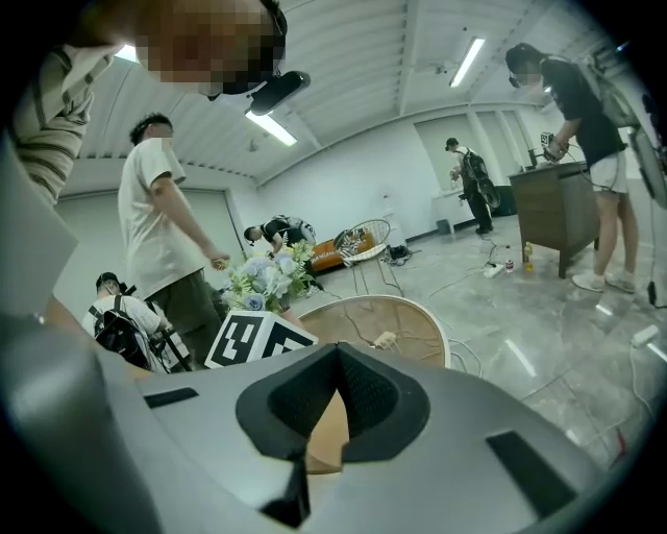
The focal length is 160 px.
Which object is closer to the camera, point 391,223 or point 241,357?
point 241,357

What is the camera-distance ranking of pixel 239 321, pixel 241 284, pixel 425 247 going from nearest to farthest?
pixel 239 321
pixel 241 284
pixel 425 247

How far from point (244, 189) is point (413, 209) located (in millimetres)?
3875

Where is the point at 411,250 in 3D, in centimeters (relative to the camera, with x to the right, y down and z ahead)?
(130.9, -28.6, 252.3)

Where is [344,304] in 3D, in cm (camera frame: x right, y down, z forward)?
(4.5, 15.9, 67.9)

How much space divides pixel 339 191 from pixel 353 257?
247.9 cm

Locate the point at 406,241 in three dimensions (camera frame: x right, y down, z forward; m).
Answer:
(1.641, -0.591, 3.352)

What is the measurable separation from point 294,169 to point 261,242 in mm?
1944

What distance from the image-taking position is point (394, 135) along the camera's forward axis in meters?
2.737

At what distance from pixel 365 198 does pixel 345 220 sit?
0.661 meters

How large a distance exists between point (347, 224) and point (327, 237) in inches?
22.05

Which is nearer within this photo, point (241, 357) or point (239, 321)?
point (241, 357)

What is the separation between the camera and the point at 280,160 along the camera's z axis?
324.1cm

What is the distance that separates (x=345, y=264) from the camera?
10.207 ft

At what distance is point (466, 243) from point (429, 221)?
1400 millimetres

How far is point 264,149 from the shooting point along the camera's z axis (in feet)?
8.532

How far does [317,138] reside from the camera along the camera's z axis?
287.0 centimetres

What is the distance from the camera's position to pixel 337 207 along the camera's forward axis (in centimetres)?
348.6

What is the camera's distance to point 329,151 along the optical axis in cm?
314.9

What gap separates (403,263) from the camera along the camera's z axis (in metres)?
2.151

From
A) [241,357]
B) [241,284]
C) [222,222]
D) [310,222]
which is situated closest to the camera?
[241,357]

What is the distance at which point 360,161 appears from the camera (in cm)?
307.9
